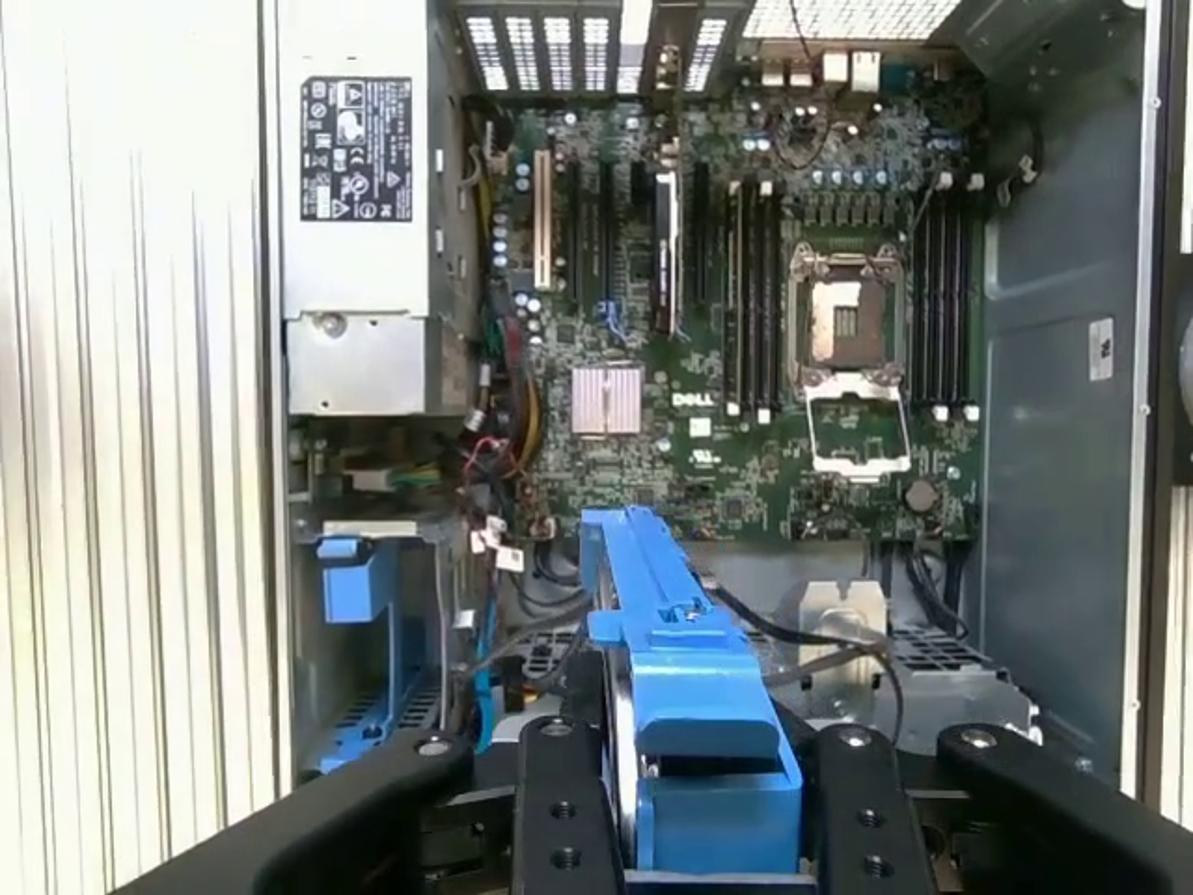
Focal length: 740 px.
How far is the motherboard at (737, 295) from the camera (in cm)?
48.3
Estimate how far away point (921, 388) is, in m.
0.486
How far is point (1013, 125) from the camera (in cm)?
45.1
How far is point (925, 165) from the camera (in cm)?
48.0
